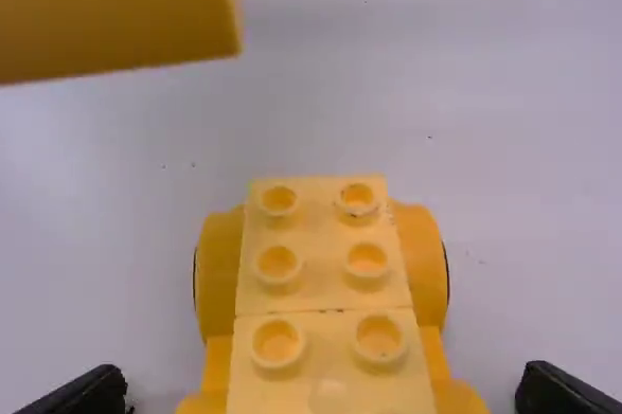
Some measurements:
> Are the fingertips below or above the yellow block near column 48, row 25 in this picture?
below
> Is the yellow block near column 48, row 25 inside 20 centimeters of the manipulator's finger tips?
yes
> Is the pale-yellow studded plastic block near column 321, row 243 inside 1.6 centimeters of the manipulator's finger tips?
no
